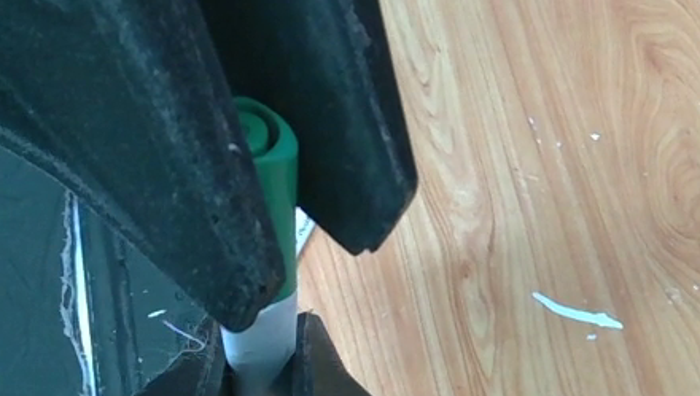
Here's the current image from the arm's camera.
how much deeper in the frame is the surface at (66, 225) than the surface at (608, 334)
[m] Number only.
0.063
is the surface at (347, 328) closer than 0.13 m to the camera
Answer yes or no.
No.
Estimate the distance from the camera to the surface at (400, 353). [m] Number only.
0.276
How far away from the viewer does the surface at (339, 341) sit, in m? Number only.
0.283
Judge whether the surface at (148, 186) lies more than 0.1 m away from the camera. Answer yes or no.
No.
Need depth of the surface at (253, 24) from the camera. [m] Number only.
0.075
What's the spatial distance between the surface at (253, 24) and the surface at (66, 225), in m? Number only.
0.284
